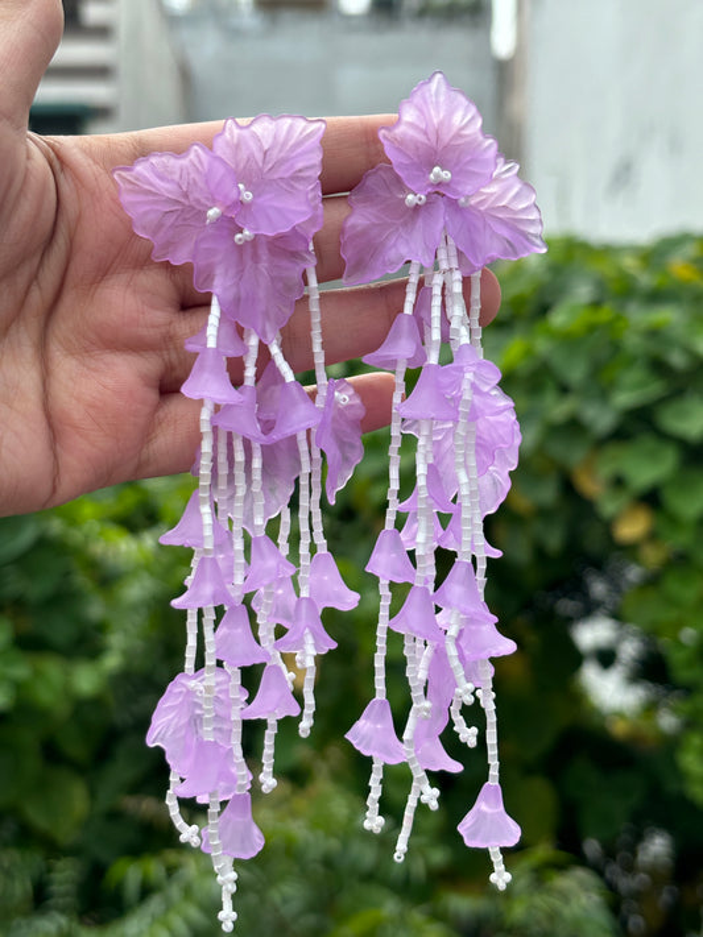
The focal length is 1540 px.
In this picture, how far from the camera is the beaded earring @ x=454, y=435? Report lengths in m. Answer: ~0.305 meters
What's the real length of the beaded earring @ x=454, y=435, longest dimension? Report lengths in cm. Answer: ~15.7 centimeters
